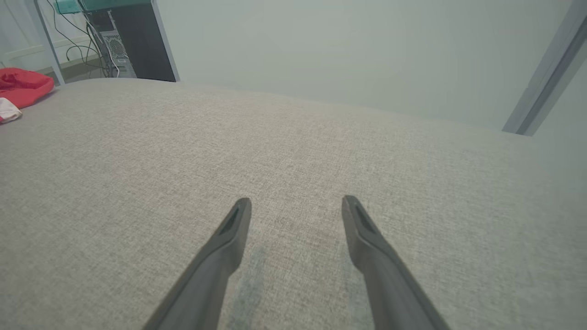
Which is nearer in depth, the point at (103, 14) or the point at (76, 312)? point at (76, 312)
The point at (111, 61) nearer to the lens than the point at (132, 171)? Nope
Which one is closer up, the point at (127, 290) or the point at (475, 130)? point at (127, 290)
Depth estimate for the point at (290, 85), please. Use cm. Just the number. 64.0
